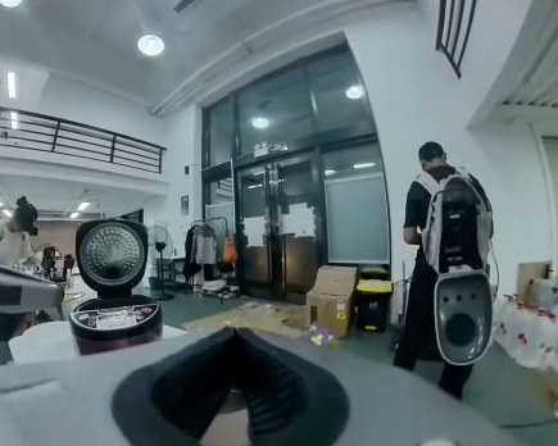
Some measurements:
The photo places the spot at pixel [394, 185] at a depth of 2.40 meters.
The camera sees the spot at pixel [263, 254] at a depth of 3.47 meters.
distance from the spot at pixel [167, 98] to the spot at pixel [244, 109] is roughly 2.05 meters
From the spot at pixel [299, 190] to the spot at pixel [263, 254] it is 1.28 meters.
